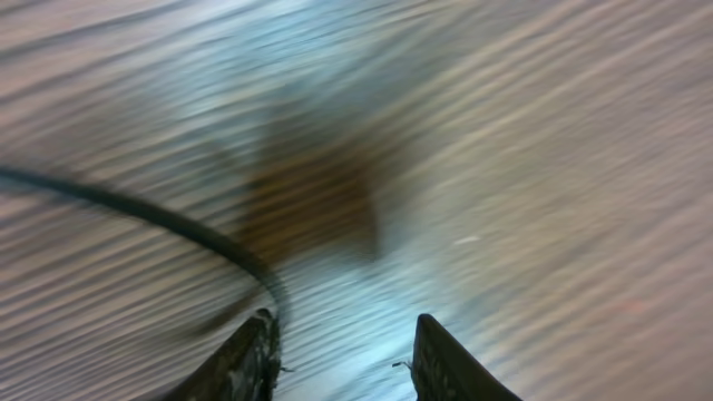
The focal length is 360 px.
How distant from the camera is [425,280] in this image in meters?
0.125

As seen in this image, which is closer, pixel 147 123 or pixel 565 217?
pixel 147 123

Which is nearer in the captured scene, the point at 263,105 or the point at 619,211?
the point at 263,105

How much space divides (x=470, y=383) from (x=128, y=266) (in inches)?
4.02

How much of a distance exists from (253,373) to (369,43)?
90 mm

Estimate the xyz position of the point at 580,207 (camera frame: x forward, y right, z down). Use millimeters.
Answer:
(128, 81, 3)

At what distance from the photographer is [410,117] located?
0.368 feet

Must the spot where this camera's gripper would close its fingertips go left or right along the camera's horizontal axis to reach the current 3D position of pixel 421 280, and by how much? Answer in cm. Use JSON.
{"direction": "right", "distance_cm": 2.4}

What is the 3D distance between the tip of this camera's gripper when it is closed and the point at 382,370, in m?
0.047

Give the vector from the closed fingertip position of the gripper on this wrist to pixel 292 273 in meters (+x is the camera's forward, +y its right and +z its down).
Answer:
(0.023, -0.020, -0.011)

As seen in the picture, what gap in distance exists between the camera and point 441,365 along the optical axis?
0.231 feet

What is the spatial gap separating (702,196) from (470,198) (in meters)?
0.092

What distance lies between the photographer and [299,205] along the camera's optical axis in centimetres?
11.4

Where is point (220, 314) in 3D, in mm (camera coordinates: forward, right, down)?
(117, -44, 38)

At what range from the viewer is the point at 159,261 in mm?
111

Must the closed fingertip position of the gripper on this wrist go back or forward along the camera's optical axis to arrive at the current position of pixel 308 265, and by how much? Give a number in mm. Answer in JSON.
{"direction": "forward", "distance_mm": 23}

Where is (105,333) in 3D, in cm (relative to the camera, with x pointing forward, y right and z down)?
(11.3, -7.9, 4.3)

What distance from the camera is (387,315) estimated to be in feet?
0.414

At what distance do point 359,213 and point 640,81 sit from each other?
4.10 inches

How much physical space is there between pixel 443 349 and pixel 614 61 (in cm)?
11.0

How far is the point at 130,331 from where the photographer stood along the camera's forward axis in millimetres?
114

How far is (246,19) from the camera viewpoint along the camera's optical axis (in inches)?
3.93

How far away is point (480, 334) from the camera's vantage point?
0.437 ft

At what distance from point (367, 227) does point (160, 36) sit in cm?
8.1
